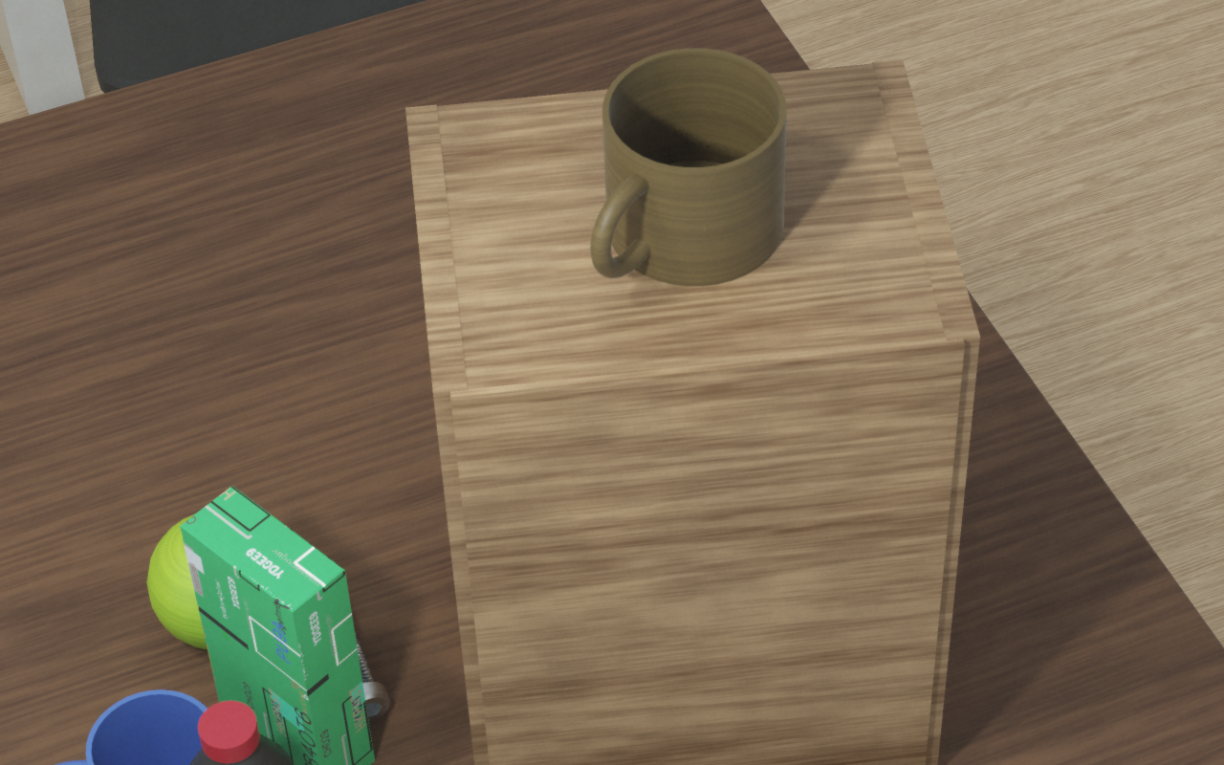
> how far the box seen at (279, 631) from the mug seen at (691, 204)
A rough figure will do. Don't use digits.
One foot.
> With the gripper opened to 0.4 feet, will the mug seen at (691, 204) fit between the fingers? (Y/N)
Y.
